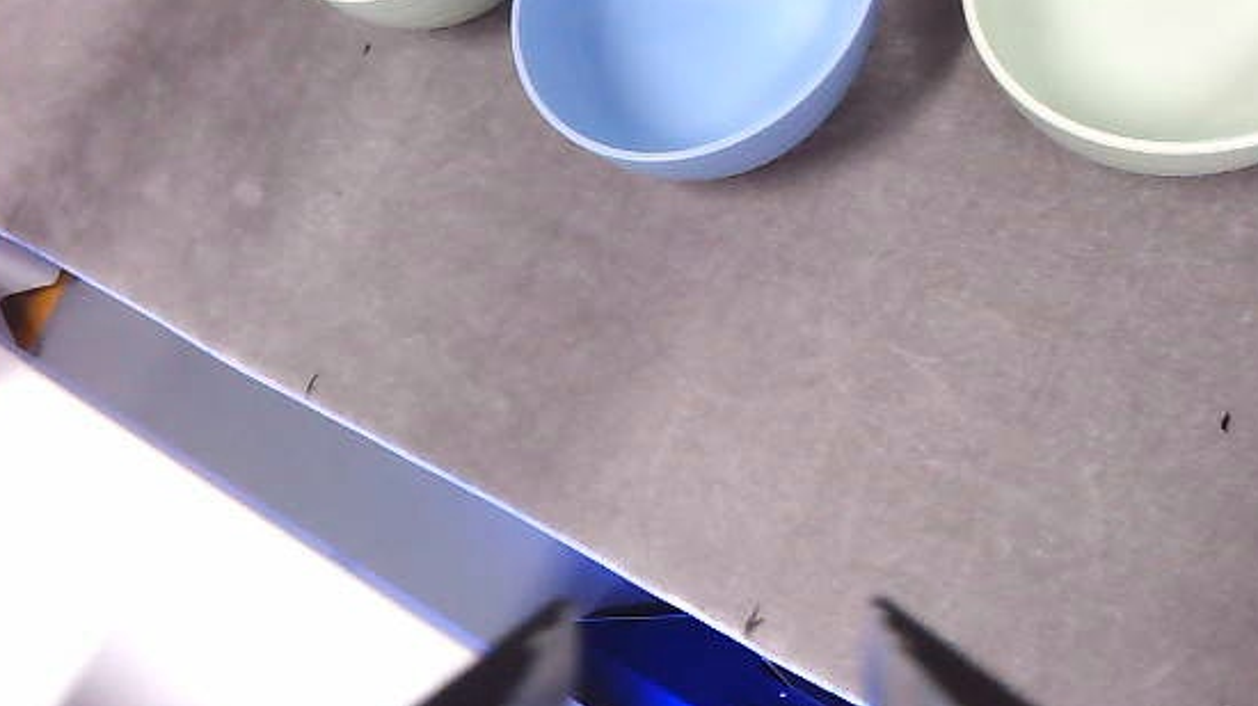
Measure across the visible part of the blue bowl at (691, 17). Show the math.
Physical size ≈ 13.1 cm
Edges: (513, 29), (872, 29)
Size in the image = 872 - 513 = 359 px
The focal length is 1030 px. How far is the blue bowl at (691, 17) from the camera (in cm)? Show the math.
Depth = focal length * physical size / size in the image = 1030 * 13.1 / 359 = 37.6 cm
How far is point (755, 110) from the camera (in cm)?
39.6
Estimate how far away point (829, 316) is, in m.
0.368
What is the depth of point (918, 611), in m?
0.333
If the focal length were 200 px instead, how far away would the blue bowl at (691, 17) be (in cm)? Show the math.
Depth = focal length * physical size / size in the image = 200 * 13.1 / 359 = 7.3 cm
